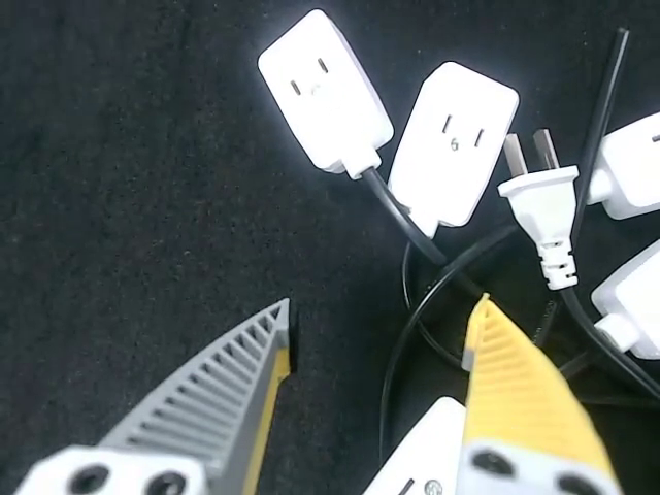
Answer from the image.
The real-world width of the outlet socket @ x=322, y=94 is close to 0.031 m.
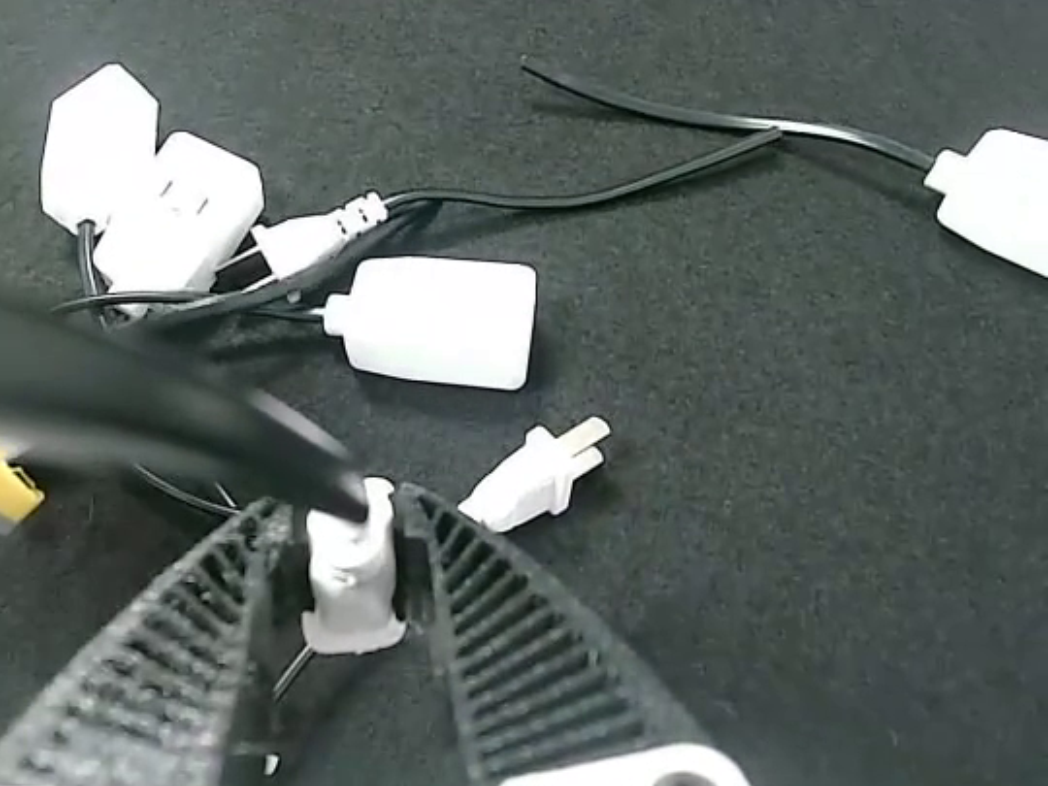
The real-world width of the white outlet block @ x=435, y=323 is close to 0.032 m.
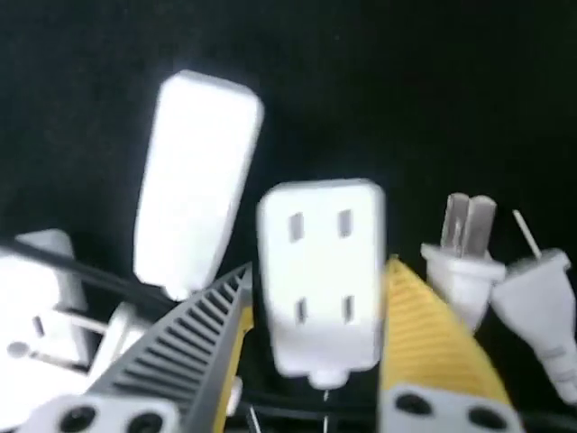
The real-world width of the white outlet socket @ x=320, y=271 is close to 0.030 m.
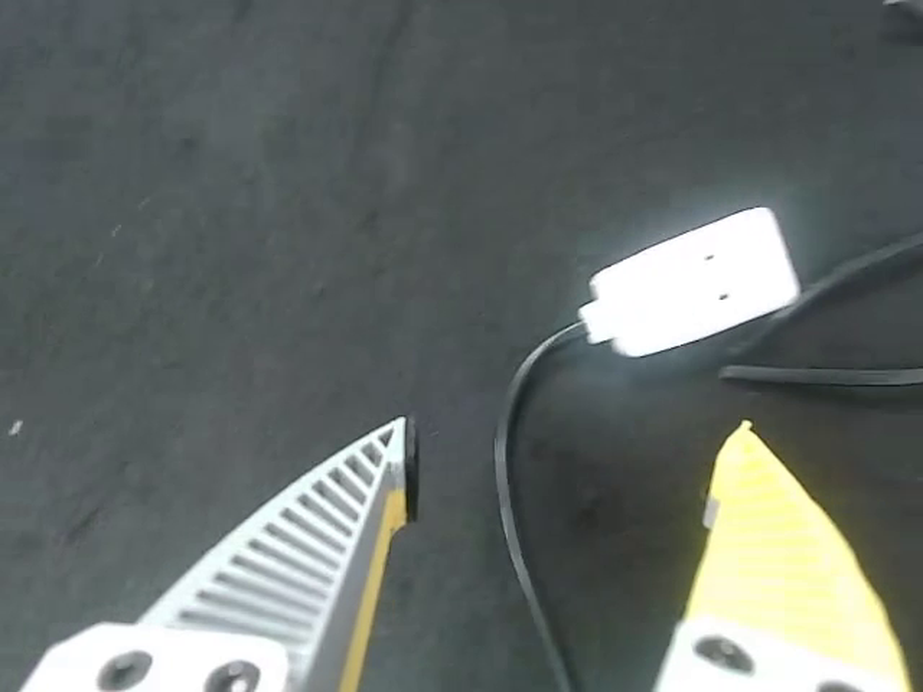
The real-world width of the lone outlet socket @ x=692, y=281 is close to 0.029 m.
